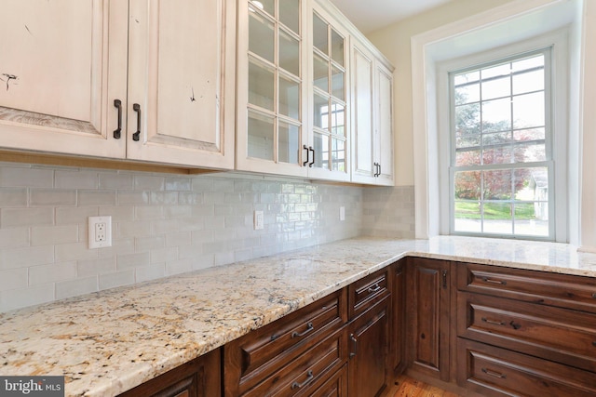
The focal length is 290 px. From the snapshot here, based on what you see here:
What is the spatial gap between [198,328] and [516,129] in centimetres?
279

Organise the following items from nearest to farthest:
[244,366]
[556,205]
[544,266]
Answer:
[244,366] < [544,266] < [556,205]

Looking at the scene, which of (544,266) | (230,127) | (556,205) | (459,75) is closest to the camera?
(230,127)

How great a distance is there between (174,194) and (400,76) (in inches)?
87.1

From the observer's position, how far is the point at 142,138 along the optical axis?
0.91 meters

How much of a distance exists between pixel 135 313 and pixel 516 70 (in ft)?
10.2

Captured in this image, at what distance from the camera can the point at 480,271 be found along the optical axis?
1.71m

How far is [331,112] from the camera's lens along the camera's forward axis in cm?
179

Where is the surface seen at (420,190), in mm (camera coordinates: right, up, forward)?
(1039, 71, 2473)

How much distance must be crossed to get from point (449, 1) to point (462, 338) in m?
2.50

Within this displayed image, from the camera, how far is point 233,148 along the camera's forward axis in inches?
47.0

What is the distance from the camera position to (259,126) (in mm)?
1322

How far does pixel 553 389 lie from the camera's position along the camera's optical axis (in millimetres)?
1508

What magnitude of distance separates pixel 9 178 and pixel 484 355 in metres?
2.37

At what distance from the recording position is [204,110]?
42.7 inches

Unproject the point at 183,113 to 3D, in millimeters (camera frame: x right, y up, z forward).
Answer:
(-399, 296, 1019)

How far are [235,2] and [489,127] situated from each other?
7.66 ft

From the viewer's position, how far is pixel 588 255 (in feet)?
5.74

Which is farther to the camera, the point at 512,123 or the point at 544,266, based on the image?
the point at 512,123

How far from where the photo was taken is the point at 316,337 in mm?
1146

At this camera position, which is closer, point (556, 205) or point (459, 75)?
point (556, 205)

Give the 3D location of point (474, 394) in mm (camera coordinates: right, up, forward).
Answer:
(1055, -1174, 1742)

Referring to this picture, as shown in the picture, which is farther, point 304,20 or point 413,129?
point 413,129
